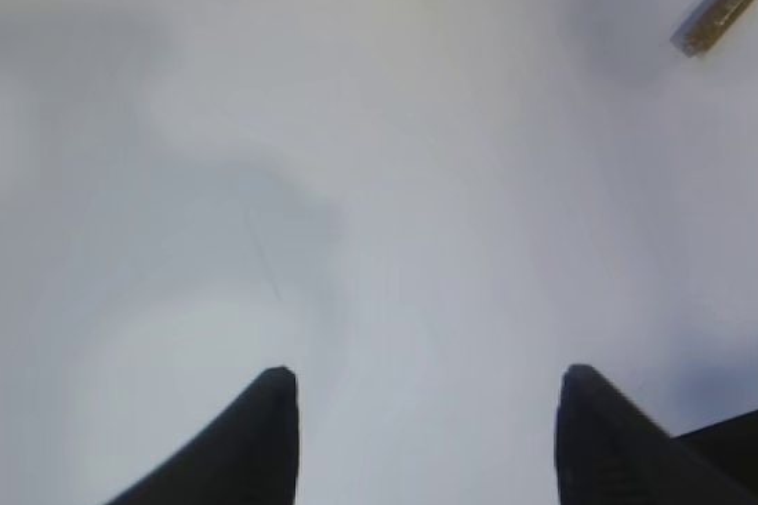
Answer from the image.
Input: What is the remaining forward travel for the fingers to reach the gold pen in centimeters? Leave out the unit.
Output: 24.8
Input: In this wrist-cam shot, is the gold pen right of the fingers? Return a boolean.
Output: true
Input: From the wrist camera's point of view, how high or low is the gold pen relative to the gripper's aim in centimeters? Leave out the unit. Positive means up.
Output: +5.0
